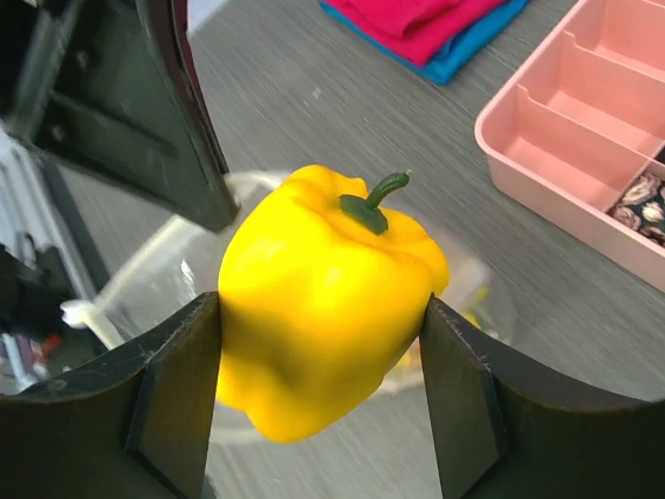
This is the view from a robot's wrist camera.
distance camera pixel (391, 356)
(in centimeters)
13.6
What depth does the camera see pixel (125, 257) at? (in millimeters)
558
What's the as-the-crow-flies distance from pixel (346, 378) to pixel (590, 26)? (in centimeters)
40.9
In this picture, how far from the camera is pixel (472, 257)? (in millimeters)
404
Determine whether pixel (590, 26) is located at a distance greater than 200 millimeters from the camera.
yes
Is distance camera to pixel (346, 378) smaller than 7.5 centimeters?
no
